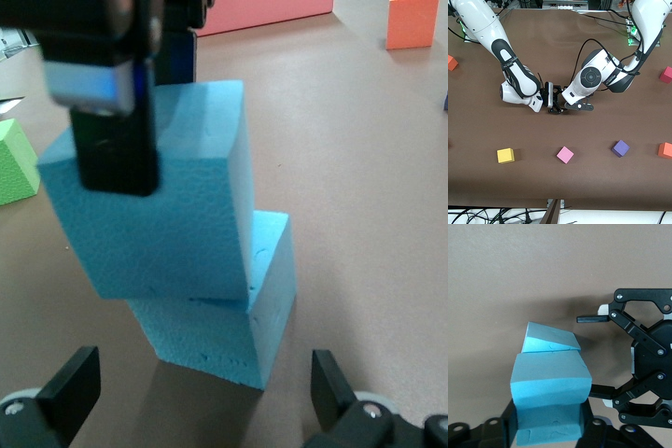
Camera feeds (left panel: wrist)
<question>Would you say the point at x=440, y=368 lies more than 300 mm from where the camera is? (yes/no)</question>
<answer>No</answer>
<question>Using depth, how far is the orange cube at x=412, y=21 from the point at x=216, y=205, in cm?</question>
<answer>About 53.2 cm.</answer>
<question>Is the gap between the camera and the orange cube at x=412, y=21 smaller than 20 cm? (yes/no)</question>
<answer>No</answer>
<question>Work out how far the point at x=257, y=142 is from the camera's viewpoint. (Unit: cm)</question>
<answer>That's 36.1 cm.</answer>
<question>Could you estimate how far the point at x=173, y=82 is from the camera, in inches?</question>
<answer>Estimated at 5.9 in.</answer>
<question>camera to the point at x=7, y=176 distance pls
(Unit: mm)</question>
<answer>338 mm from the camera.</answer>
